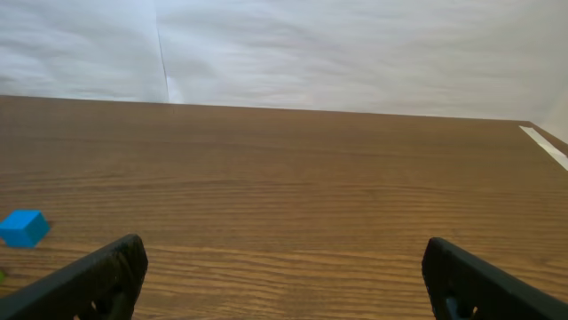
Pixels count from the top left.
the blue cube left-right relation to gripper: Left.
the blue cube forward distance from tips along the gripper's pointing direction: 145 mm.
